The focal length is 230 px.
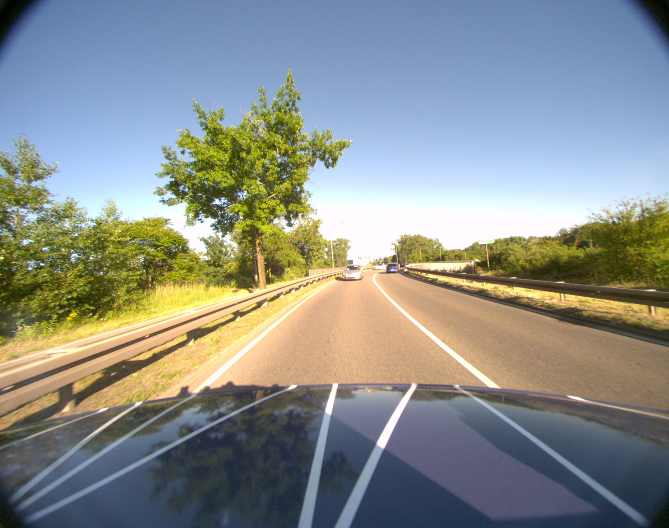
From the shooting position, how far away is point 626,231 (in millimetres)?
8201

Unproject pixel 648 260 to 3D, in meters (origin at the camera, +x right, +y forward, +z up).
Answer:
(10.23, 7.68, 0.21)

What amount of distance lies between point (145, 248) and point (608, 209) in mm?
24514

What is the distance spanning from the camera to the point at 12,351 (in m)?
6.03

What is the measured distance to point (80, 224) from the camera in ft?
33.3

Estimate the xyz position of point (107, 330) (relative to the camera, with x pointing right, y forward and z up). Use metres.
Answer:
(-7.06, 7.26, -1.97)

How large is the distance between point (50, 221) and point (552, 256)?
20925 mm

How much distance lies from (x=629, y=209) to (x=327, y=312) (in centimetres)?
1109

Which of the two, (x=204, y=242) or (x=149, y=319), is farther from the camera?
(x=204, y=242)

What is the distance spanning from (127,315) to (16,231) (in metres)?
4.01

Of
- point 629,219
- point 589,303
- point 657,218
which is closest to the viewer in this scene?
point 589,303

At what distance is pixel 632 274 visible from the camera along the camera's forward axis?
8.68m

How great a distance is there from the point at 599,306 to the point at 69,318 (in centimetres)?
1692

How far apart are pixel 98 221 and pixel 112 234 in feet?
2.61

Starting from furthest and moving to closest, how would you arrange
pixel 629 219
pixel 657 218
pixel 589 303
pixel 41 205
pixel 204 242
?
pixel 204 242 > pixel 629 219 > pixel 657 218 > pixel 41 205 > pixel 589 303

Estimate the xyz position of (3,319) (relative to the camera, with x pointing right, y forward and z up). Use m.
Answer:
(-9.41, 6.66, -1.51)

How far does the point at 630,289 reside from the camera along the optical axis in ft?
26.4

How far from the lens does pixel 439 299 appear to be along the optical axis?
995cm

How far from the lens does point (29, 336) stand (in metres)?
6.00

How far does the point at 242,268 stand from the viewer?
2105 centimetres

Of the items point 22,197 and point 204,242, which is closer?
point 22,197

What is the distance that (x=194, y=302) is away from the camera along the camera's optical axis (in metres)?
12.1

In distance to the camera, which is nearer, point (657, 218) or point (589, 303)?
point (589, 303)
